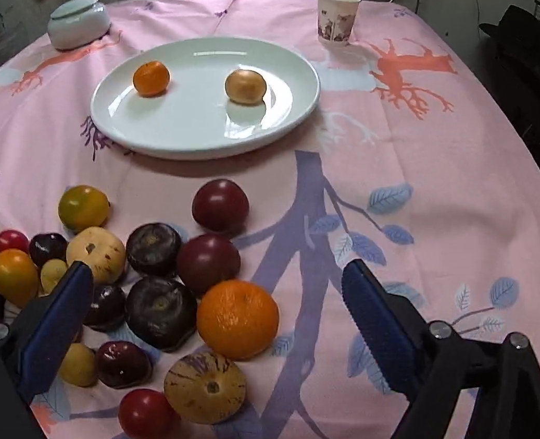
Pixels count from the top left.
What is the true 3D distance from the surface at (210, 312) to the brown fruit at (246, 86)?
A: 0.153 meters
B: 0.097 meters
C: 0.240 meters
C
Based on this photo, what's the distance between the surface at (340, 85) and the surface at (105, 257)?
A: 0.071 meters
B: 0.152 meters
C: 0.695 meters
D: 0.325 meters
D
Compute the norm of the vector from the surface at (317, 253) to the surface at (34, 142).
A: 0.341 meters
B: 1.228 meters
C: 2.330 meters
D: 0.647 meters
A
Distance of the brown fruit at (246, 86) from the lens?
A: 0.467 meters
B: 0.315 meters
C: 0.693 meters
B
